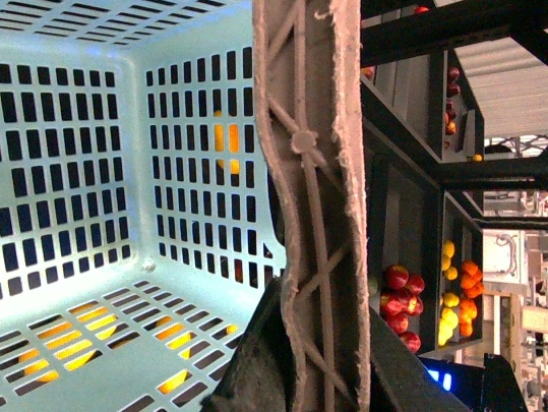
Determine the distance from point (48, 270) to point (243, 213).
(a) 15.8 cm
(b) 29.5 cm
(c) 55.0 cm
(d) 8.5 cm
(a)
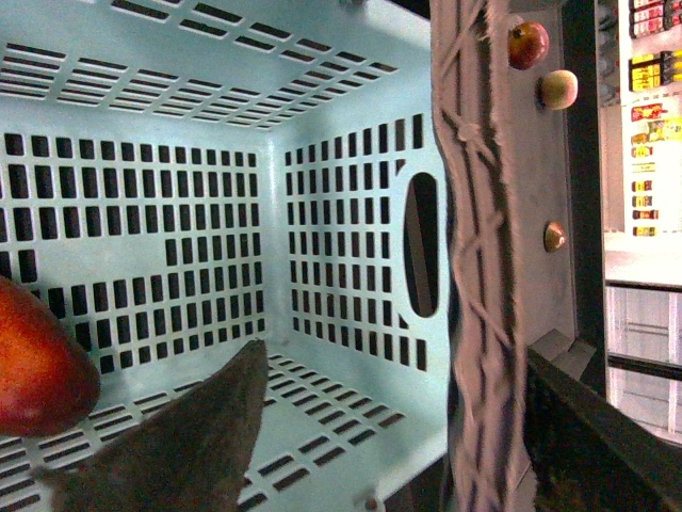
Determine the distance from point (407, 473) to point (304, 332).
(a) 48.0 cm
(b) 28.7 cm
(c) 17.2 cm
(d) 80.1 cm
(c)
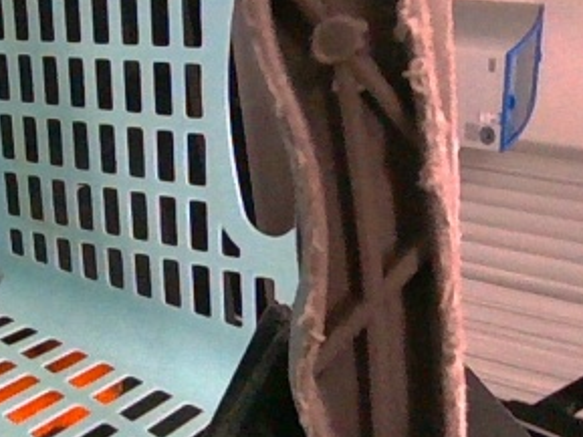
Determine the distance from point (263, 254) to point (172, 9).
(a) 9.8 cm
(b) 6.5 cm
(a)
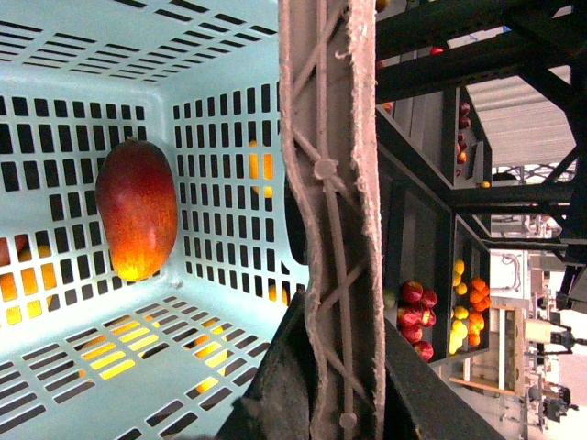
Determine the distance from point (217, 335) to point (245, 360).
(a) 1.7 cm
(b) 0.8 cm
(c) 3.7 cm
(c)
